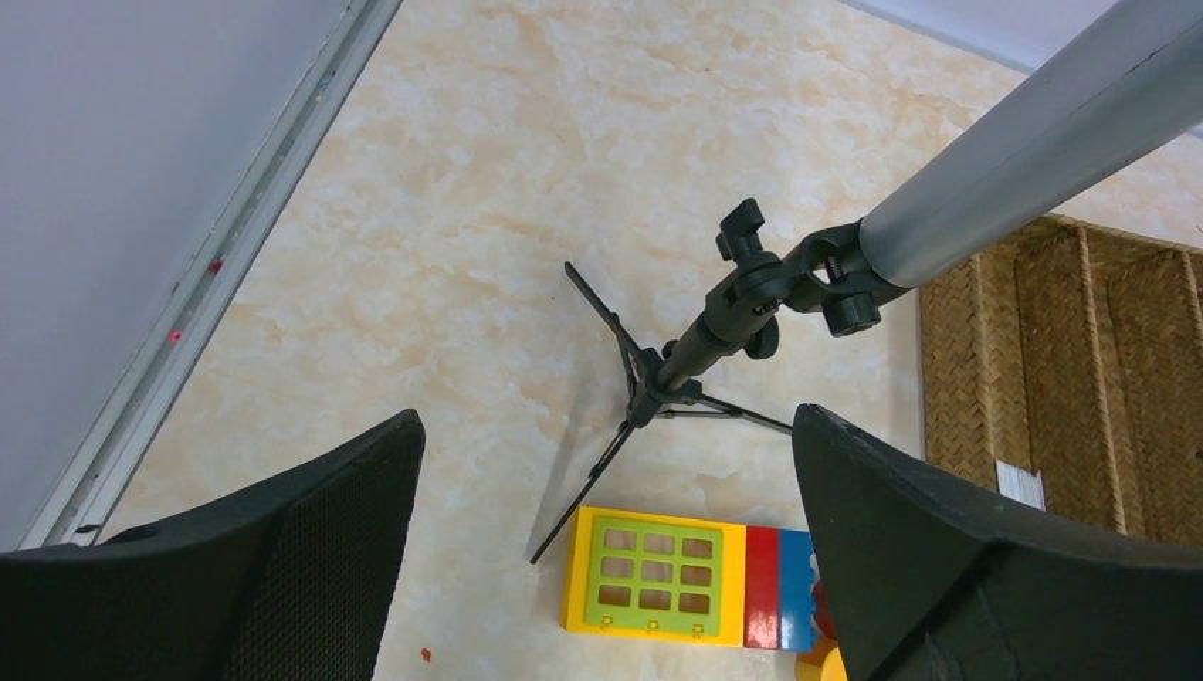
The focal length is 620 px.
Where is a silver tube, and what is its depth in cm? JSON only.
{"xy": [1108, 100], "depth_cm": 13.6}
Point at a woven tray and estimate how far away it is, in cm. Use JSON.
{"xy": [1063, 319], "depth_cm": 42.3}
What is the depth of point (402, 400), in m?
0.368
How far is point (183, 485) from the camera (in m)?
0.332
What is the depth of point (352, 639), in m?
0.107
